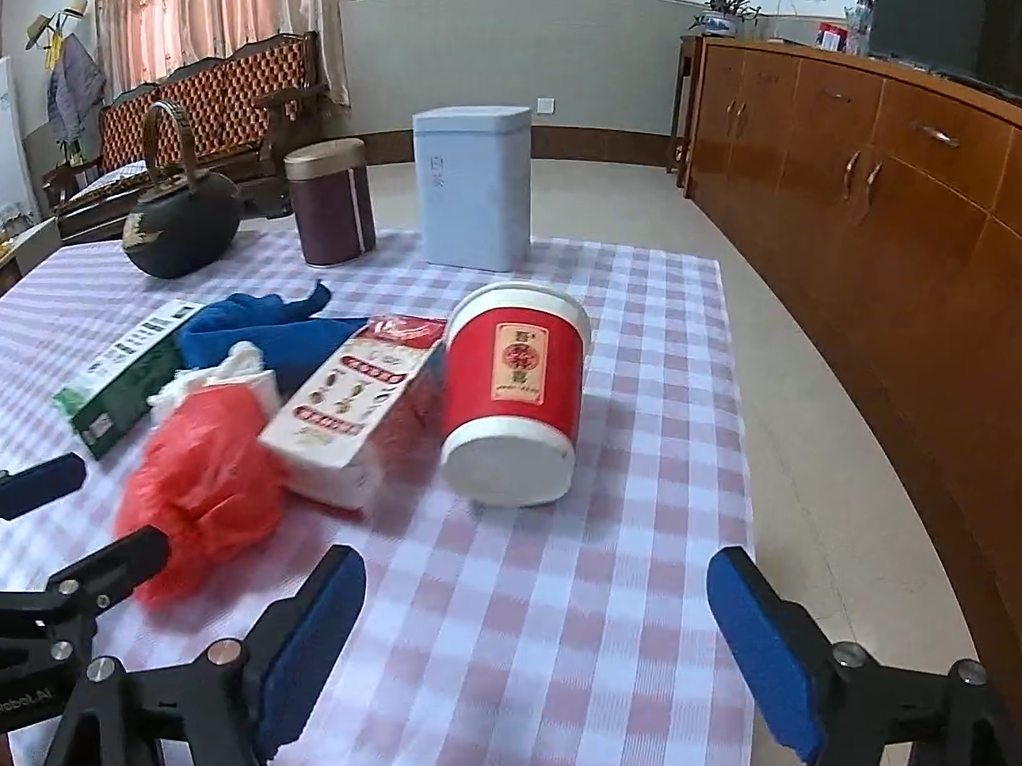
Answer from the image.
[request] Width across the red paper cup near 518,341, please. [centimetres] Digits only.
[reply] 5.5
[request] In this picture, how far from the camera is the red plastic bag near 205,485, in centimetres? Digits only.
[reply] 15.6
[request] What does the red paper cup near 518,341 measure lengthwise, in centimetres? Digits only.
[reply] 9.7
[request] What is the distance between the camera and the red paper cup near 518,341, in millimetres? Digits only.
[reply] 191
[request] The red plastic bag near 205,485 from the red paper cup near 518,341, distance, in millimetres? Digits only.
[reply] 138
